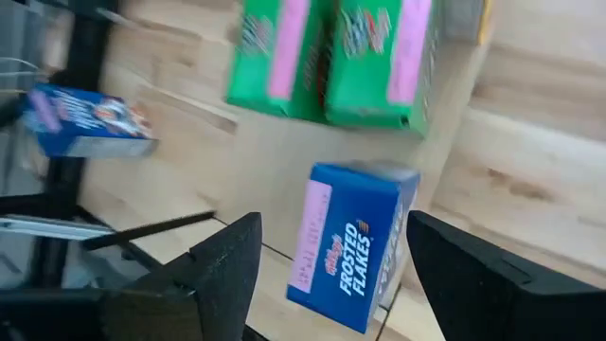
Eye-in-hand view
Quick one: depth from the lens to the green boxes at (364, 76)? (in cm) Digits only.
13.1
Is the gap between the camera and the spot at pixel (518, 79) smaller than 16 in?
yes
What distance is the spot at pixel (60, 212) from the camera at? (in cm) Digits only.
49.5
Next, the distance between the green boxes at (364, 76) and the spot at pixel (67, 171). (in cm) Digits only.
55.8
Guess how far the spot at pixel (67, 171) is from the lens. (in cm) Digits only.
49.8
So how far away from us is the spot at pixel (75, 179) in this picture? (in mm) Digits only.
501
